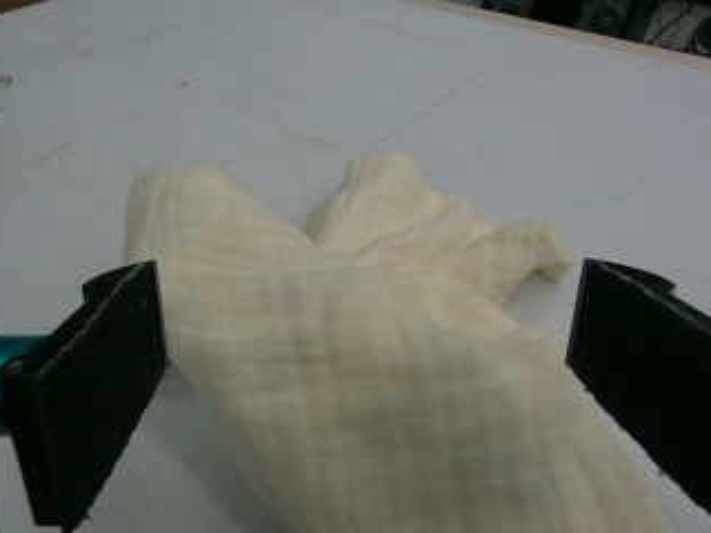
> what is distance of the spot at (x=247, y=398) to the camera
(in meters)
0.112 m
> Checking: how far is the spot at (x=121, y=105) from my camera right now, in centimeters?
33.1 cm
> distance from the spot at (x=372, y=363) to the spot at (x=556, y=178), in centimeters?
19.8 cm
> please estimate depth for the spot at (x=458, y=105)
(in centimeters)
32.4 cm
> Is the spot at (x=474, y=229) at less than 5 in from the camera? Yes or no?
no
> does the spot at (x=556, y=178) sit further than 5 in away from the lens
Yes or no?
yes
